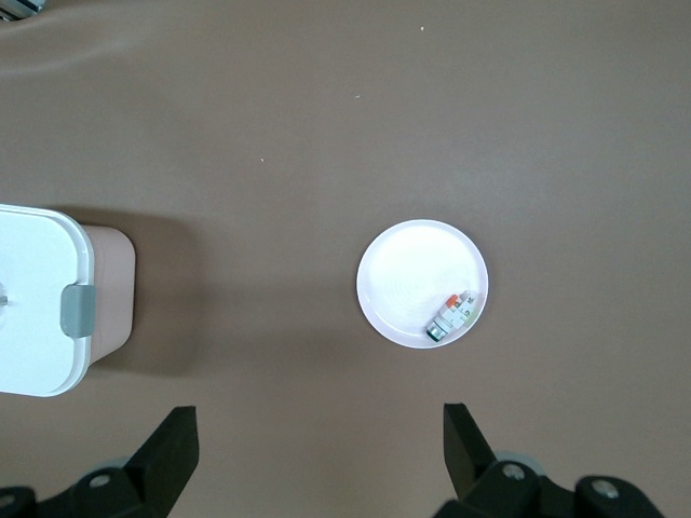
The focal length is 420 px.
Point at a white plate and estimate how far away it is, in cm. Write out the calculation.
Position in the image: (421, 261)
Opposite edges: (356, 284), (487, 284)
Size in pixels = 487 − 356 = 131 px
True size ≈ 18.5 cm
Depth = focal length × true size / size in pixels = 420 × 18.5 / 131 = 59.3 cm
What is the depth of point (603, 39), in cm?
55.8
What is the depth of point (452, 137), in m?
0.591
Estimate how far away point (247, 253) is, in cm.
63.8
